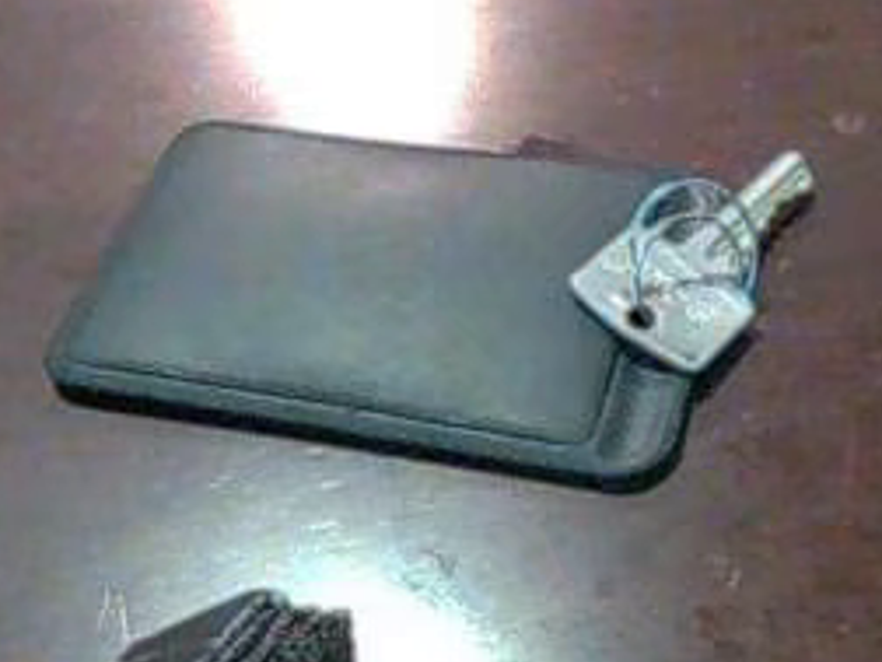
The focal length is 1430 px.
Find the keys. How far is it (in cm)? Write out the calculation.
Position in the image: (680, 278)
Edges: (649, 193), (758, 296)
Span in the image = sqrt((758 - 649)^2 + (296 - 193)^2) = 150 px
True span: about 2.6 cm
Depth = focal length * true span / span in the image = 1430 * 2.6 / 150 = 24.8 cm
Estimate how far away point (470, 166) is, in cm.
25.5
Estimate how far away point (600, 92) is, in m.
0.270
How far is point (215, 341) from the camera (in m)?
0.235
